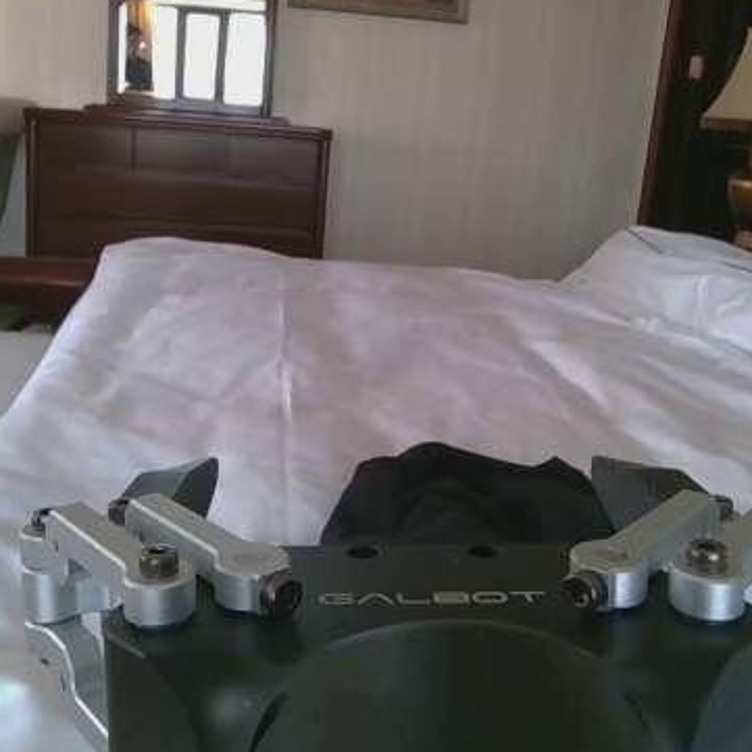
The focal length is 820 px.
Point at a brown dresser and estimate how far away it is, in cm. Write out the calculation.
Location: (115, 176)
Edge pixels: (27, 181), (325, 184)
Size in pixels = √((325 - 27)² + (184 - 181)²) = 298 px
True size ≈ 113.1 cm
Distance from the camera = focal length × true size / size in pixels = 820 × 113.1 / 298 = 311.2 cm
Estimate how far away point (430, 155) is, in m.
3.766
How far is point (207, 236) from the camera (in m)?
3.225
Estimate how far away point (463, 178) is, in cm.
380.9
